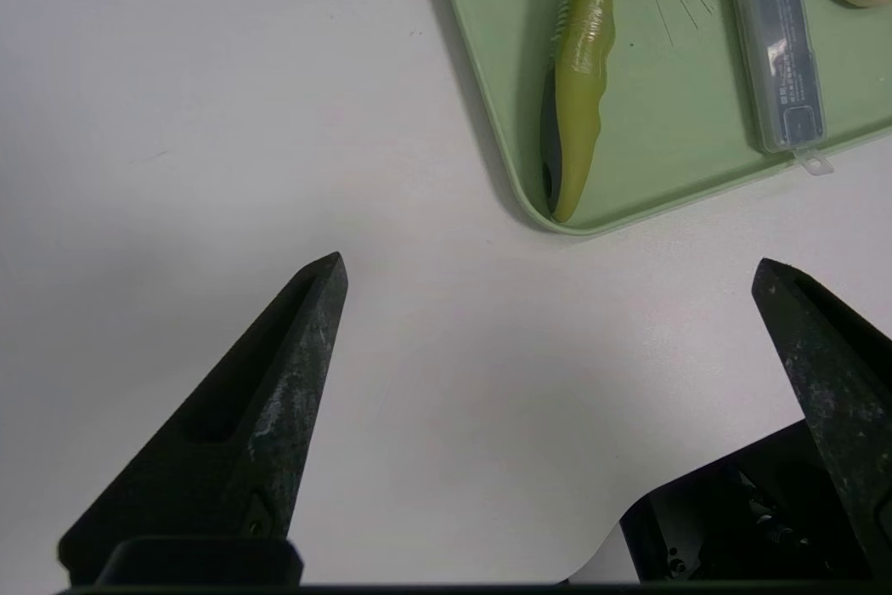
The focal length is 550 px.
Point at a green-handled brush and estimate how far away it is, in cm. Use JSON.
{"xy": [573, 82], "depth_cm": 25.0}
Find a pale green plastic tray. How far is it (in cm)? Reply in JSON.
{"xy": [674, 154], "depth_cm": 29.1}
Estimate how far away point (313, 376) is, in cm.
10.5
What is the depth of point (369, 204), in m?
0.26
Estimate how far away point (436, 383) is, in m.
0.27
